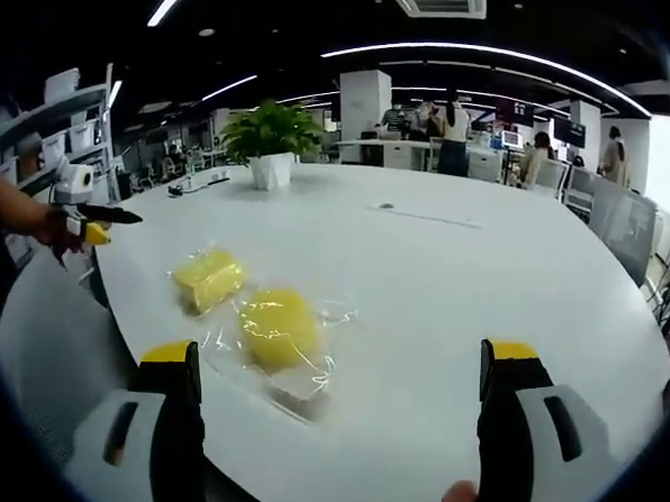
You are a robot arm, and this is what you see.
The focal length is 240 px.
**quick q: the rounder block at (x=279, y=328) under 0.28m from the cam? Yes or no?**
yes

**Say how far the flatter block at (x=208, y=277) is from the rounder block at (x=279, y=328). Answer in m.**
0.139m

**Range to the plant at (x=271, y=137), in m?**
0.699m

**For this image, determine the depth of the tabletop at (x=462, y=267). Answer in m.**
0.337m

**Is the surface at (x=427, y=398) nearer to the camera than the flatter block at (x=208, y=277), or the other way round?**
the surface at (x=427, y=398)

